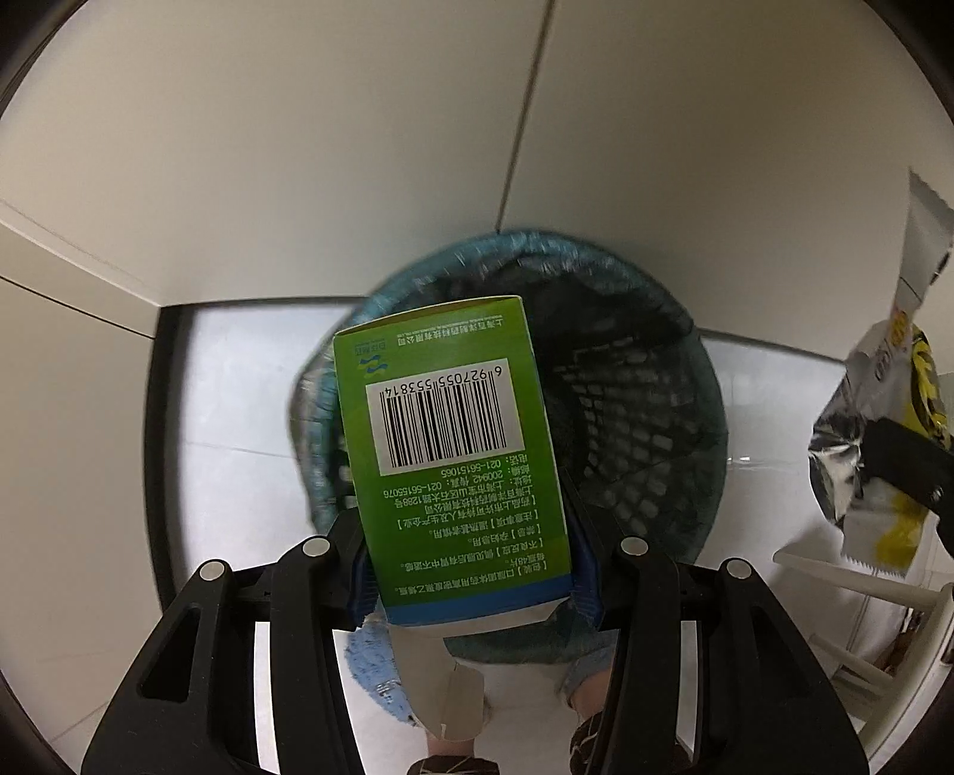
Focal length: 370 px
In camera coordinates, the green carton has a depth of 3 in.
